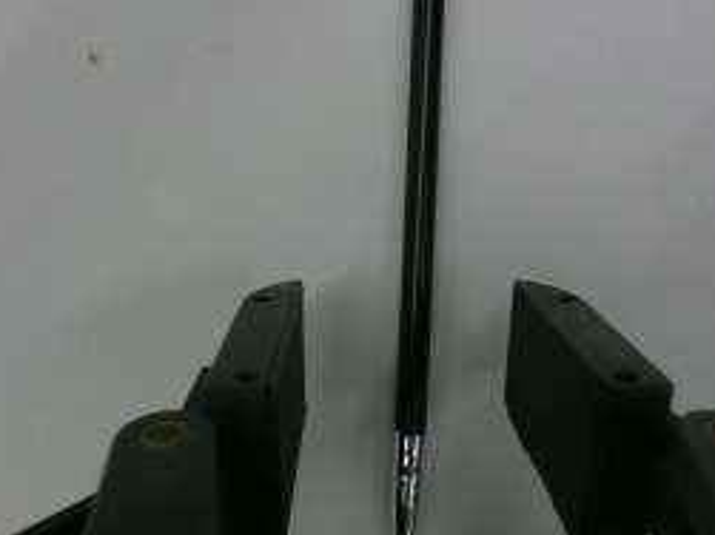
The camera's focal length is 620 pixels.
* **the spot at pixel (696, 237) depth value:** 11.7 cm
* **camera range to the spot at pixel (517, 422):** 9.5 cm
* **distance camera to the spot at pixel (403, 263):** 12.0 cm
